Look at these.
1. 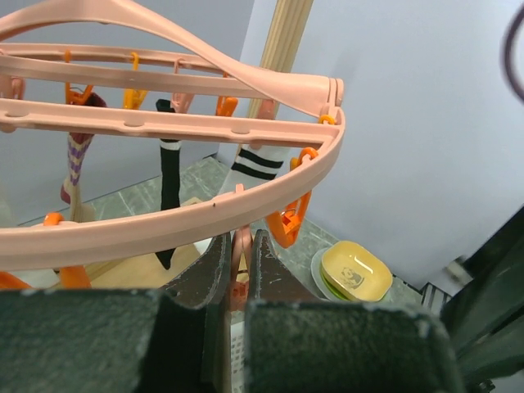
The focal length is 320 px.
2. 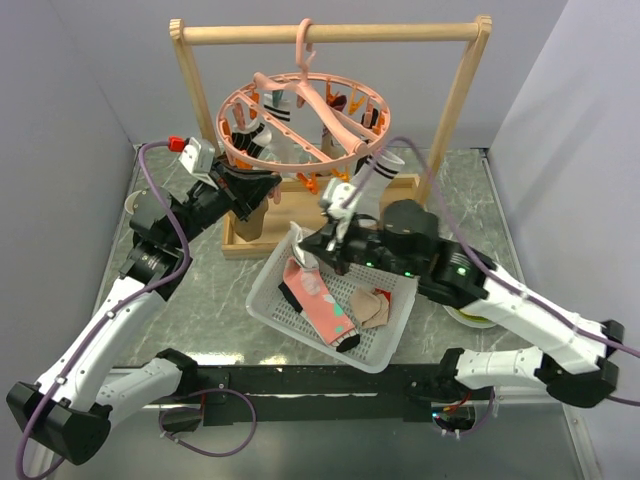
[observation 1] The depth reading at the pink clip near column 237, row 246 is 12.5 cm.
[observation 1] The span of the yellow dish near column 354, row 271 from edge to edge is 15.2 cm.
